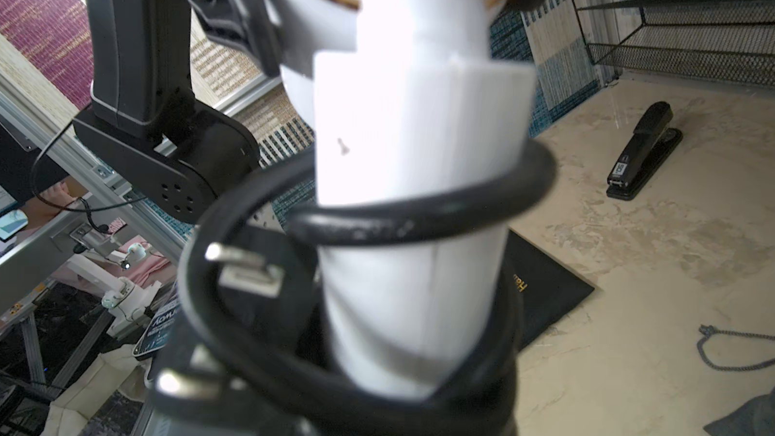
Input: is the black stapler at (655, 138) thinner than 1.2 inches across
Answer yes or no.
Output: no
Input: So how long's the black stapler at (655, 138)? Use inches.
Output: 6.1
